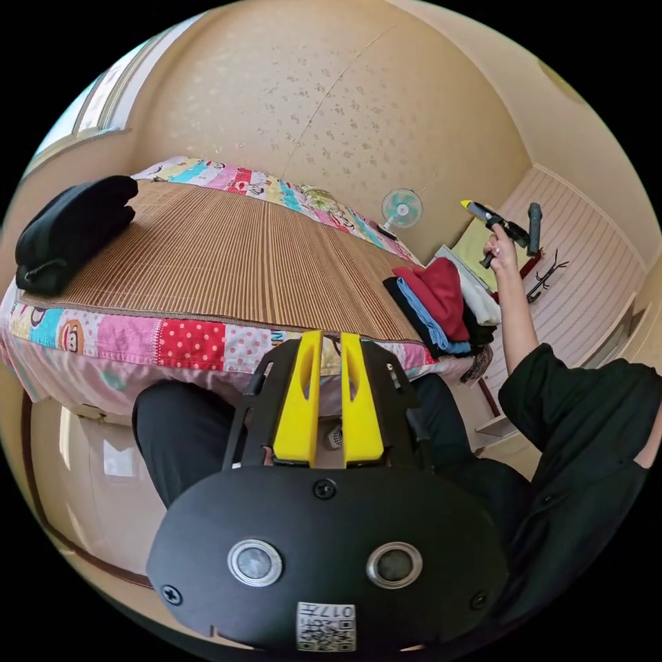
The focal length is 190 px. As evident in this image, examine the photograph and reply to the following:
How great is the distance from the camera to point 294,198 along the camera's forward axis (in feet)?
4.151

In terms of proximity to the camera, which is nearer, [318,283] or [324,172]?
[318,283]

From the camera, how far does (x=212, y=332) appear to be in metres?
0.327

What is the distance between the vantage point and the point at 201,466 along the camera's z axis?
0.697ft

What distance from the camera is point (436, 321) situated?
71.6 centimetres

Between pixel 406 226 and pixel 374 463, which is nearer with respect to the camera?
pixel 374 463

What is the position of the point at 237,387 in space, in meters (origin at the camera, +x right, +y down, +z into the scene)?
(-0.204, 0.105, 0.371)

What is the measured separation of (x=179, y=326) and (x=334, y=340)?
1.109 feet

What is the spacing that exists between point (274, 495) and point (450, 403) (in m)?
0.748

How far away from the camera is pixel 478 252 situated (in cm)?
216.6

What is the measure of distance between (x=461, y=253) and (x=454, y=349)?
2526mm

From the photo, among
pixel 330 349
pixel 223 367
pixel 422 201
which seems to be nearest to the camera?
pixel 223 367

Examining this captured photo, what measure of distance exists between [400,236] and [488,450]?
9.121 feet

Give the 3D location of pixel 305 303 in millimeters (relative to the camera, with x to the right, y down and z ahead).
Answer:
(-79, -91, 519)

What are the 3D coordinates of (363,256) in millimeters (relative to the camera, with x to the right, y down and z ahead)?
(155, -442, 1020)

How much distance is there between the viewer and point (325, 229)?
41.18 inches

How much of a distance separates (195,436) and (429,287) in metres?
0.892

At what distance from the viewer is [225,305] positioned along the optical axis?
0.378 metres

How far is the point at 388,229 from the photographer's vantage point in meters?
1.942

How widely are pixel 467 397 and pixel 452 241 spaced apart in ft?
7.679

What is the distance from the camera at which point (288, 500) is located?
0.043m

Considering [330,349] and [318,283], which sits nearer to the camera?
[330,349]

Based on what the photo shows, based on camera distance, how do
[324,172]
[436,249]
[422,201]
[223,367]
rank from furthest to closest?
[436,249] > [422,201] > [324,172] > [223,367]
